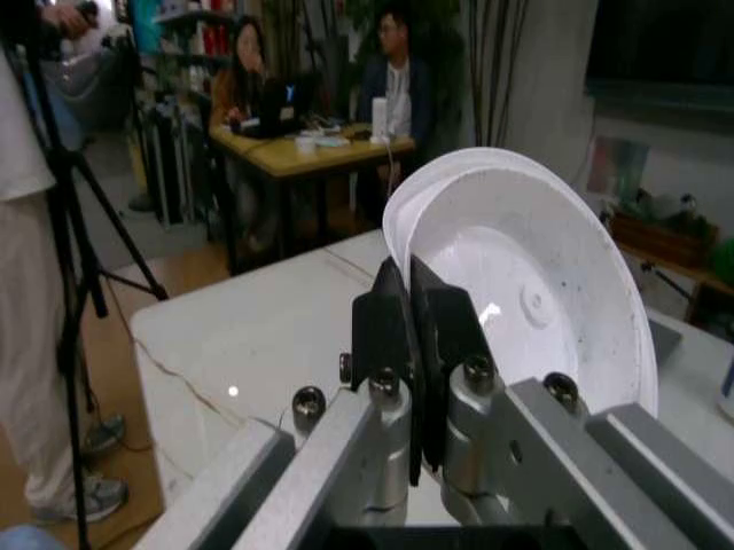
point [138, 203] depth estimate: 11.1ft
further back: point [555, 50] or point [28, 466]: Point [555, 50]
point [343, 339] compared to point [406, 119], nearer: Point [343, 339]
point [389, 28] distance from point [138, 203]: 8.4ft
measured distance point [406, 119] to point [483, 108]: 1.8ft
point [555, 50] → point [343, 339] length: 7.7ft
